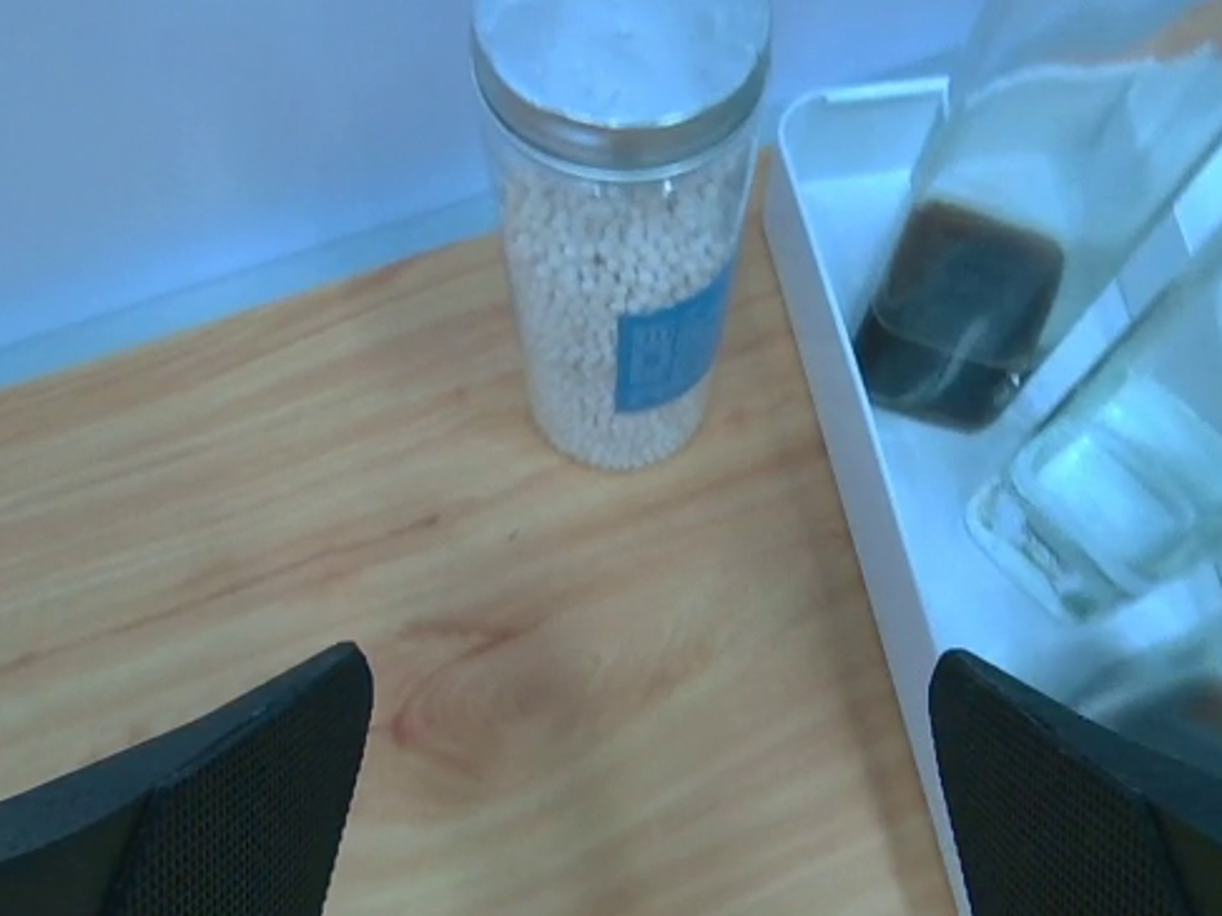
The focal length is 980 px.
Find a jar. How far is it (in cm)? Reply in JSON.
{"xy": [618, 56], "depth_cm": 17.9}
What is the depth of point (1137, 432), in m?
0.26
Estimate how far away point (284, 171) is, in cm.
31.3
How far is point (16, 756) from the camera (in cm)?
27.7
